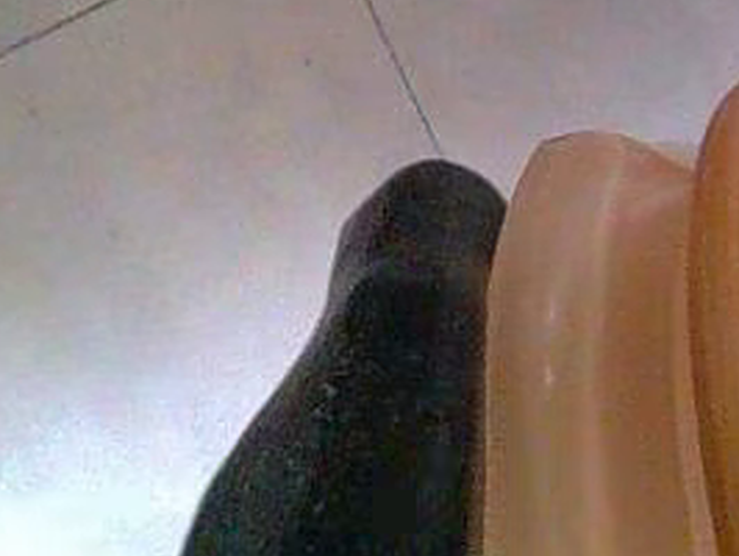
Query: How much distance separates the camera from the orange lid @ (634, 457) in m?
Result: 0.075 m.
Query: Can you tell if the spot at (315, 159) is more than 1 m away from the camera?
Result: No.
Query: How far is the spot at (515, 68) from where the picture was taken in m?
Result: 0.605 m.
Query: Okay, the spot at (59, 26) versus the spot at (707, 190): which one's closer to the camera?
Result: The spot at (707, 190).
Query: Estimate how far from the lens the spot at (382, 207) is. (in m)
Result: 0.094 m.
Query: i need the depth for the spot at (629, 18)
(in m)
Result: 0.593 m.
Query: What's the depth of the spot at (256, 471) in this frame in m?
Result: 0.068 m.
